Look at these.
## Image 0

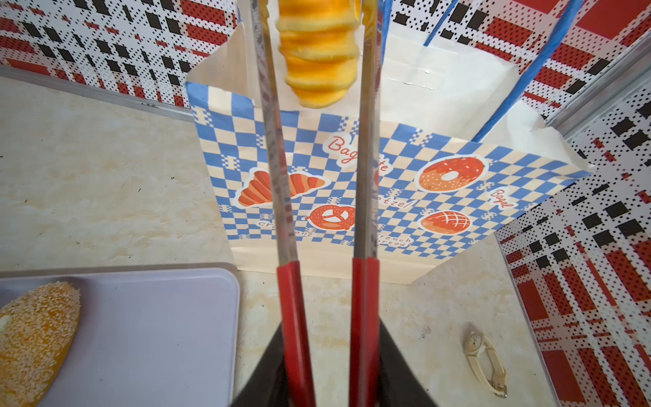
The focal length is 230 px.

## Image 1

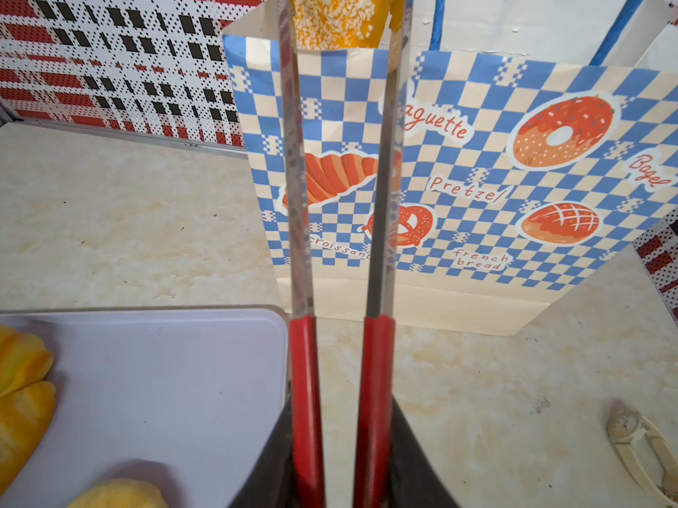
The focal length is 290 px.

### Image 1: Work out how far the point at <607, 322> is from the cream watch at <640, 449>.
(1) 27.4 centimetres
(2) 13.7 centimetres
(2) 13.7 centimetres

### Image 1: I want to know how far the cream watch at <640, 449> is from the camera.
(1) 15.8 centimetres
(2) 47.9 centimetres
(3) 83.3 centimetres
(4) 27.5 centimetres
(4) 27.5 centimetres

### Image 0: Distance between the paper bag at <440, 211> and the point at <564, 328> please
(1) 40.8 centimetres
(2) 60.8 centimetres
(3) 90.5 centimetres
(1) 40.8 centimetres

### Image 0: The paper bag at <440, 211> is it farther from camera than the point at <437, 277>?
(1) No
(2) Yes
(1) No

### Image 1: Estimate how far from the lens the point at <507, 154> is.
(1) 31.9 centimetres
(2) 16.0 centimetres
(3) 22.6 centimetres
(2) 16.0 centimetres

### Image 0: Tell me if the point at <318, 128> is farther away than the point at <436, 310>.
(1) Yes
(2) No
(2) No

